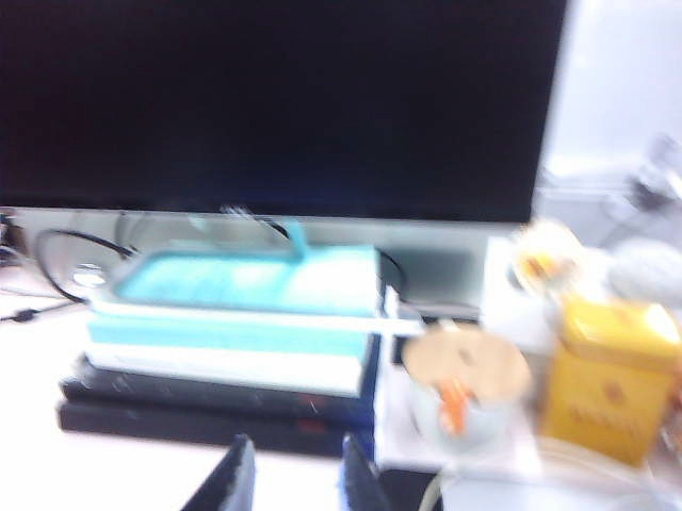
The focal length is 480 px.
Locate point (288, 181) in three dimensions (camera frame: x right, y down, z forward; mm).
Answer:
(-54, -66, 441)

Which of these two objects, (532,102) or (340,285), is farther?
(340,285)

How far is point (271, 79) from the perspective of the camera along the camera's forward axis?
1.326 feet

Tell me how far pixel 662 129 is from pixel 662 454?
14.66 inches

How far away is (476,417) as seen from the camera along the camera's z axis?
0.387 m

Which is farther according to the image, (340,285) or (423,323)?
(423,323)

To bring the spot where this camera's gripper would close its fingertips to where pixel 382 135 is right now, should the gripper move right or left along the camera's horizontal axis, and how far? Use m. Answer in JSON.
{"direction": "right", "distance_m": 0.039}

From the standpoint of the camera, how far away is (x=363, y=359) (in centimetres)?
45.6

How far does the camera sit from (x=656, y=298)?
412 millimetres

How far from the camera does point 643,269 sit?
421 mm

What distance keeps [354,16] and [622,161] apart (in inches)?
16.03

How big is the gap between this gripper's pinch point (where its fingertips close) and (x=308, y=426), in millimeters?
347

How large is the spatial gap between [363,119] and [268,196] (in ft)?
0.372

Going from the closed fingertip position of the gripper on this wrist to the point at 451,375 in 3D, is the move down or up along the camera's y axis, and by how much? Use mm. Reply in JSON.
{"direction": "down", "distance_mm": 63}

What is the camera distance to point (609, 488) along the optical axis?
0.368 m

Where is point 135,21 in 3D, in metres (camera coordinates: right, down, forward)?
(-0.172, -0.189, 0.397)

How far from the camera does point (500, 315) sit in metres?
0.454

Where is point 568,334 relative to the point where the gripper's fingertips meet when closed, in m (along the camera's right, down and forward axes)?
(0.180, 0.026, 0.281)

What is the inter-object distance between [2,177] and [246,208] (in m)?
0.236

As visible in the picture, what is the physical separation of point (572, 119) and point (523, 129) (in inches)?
9.23

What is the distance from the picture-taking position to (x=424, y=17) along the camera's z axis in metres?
0.373

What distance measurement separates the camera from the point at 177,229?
615 millimetres

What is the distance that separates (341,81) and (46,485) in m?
0.413

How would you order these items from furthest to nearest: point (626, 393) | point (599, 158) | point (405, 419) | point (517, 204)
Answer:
point (599, 158) → point (405, 419) → point (517, 204) → point (626, 393)

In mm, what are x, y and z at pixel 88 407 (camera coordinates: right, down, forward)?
(-235, 140, 444)

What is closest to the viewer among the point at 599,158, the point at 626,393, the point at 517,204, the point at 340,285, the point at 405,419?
the point at 626,393

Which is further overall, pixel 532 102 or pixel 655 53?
pixel 655 53
